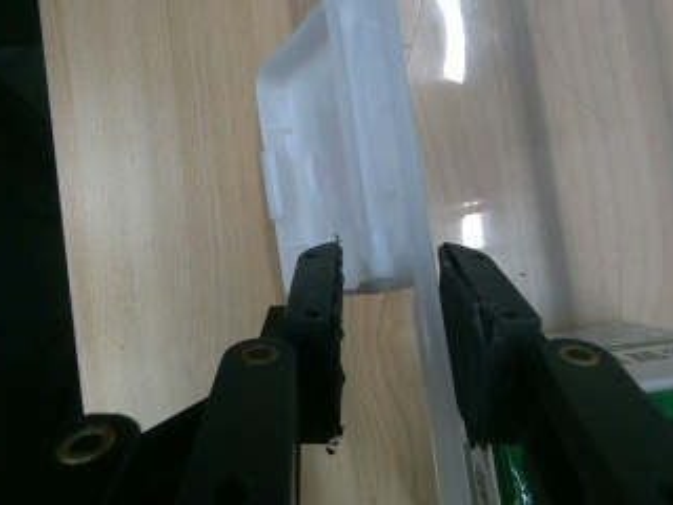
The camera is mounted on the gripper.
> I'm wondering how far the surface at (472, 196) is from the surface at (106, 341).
15.8 cm
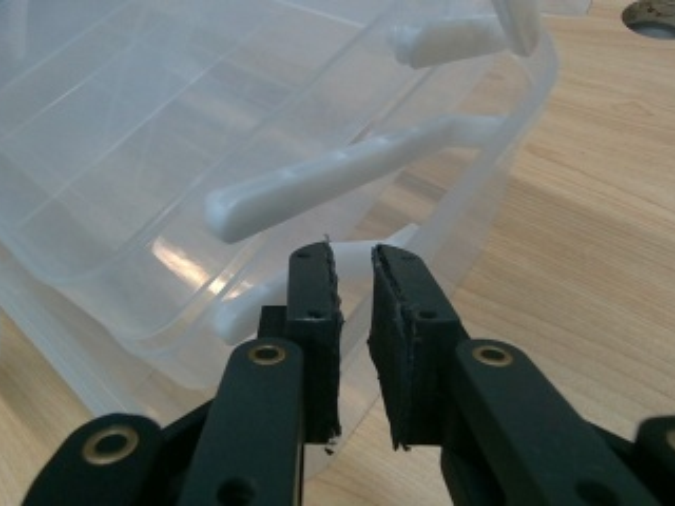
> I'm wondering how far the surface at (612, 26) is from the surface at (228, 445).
38.7 cm
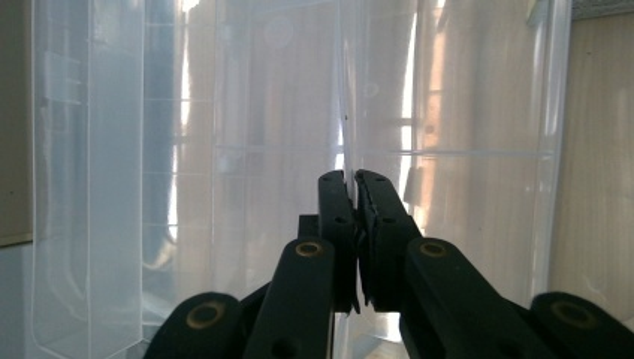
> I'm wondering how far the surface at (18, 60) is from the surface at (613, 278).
145.8 cm
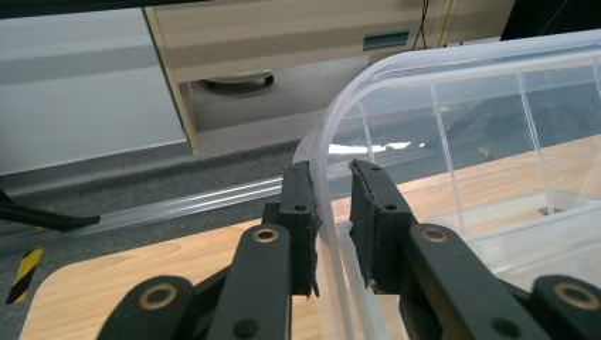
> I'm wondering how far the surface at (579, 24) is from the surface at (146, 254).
141.8 cm
